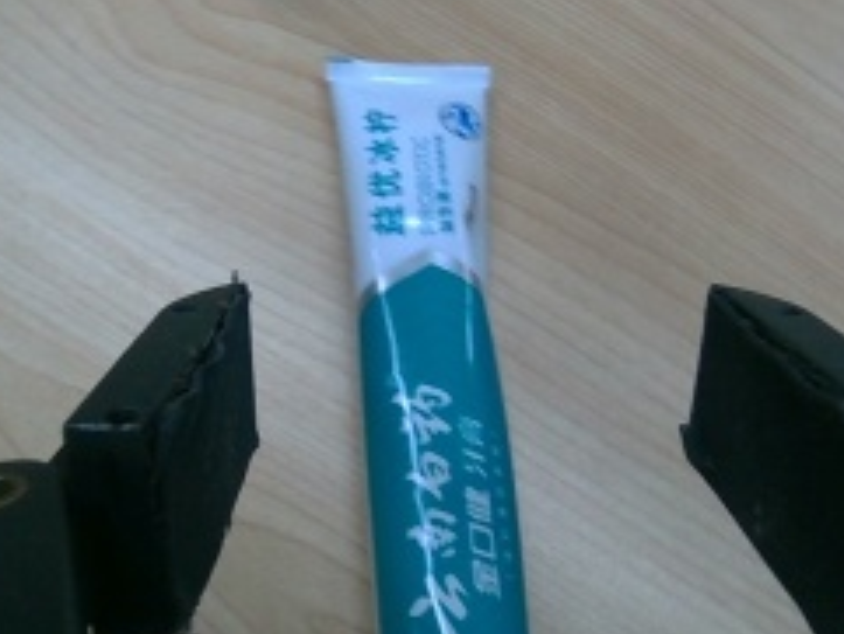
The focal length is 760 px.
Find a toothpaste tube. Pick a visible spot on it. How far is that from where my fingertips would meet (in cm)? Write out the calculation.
Where the fingertips would meet: at (468, 331), depth ≈ 11.2 cm
Toothpaste tube: at (411, 106), depth ≈ 20.2 cm
Forward = object depth - fingertip depth = 20.2 - 11.2 = 9.0 cm
Right of the fingertips ≈ -0.8 cm
Down from the fingertips ≈ -5.4 cm
Total distance = sqrt(forward^2 + right^2 + down^2) = sqrt(9.0^2 + (-0.8)^2 + (-5.4)^2) = 10.5 cm
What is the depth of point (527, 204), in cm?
21.2
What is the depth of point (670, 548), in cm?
18.5
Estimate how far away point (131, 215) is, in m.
0.198
